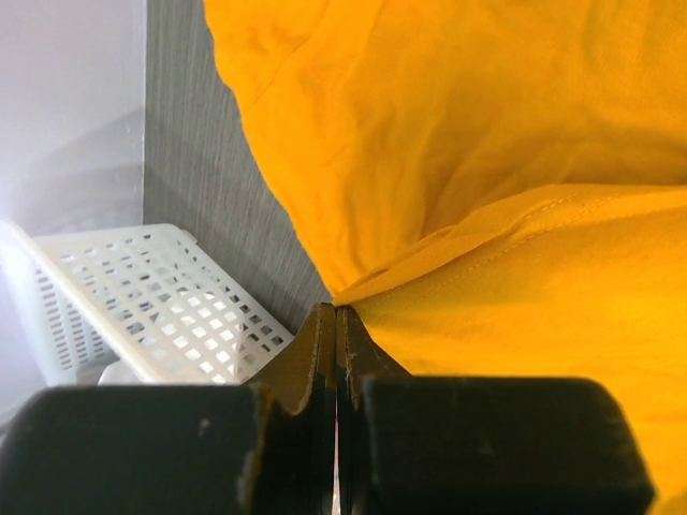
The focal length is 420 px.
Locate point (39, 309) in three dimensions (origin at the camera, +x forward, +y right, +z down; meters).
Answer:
(0.316, -0.232, 0.038)

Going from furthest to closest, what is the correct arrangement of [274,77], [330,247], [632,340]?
[330,247], [274,77], [632,340]

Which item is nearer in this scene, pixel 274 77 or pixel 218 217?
pixel 274 77

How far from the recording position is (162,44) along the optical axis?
0.251m

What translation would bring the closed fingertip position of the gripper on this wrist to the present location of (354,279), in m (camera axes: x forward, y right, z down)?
(0.076, 0.009, -0.008)

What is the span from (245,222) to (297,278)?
0.170 feet

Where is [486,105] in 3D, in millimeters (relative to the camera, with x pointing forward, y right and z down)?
(161, 55, -59)

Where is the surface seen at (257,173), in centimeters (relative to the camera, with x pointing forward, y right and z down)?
(25.4, -5.3, -5.2)

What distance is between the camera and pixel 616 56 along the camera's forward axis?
0.427ft

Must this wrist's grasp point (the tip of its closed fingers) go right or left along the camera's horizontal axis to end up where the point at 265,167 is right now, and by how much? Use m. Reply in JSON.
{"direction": "left", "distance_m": 0.039}

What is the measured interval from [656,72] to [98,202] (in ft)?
1.113

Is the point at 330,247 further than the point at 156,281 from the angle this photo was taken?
No

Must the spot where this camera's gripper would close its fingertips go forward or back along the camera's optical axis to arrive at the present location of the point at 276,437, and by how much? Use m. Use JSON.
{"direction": "back", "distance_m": 0.110}

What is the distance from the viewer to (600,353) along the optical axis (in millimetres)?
168

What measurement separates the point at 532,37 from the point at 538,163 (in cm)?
4.5

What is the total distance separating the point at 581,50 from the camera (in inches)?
5.29

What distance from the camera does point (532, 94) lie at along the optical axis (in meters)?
0.150

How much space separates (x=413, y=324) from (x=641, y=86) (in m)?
0.111

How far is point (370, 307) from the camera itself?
16.1 cm

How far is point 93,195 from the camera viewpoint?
12.15 inches

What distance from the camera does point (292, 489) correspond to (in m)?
0.052

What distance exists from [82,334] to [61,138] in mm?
187

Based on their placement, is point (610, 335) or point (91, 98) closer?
point (610, 335)

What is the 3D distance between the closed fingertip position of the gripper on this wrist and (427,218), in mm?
72

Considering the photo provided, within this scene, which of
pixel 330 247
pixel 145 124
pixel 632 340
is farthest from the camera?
pixel 145 124

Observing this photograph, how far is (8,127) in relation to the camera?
23.0 centimetres

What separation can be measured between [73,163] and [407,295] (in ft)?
0.812
